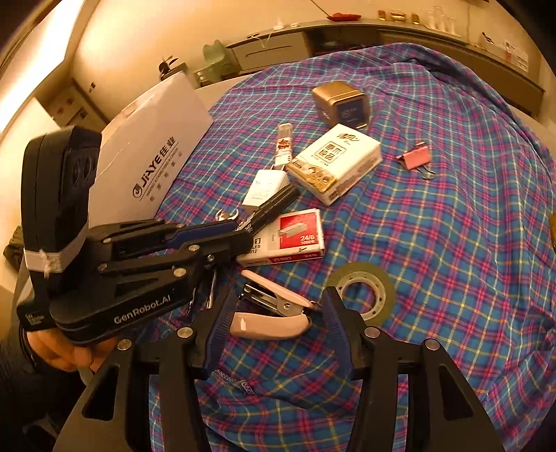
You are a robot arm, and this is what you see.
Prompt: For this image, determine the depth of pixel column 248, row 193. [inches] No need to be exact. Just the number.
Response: 8

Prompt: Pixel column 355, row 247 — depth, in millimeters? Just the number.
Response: 157

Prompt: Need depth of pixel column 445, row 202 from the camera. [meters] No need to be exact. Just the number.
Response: 0.13

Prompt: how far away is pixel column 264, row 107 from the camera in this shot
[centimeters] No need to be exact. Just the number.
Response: 31

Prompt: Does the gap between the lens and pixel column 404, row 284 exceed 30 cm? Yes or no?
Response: no

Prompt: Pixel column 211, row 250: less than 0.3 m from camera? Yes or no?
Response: yes

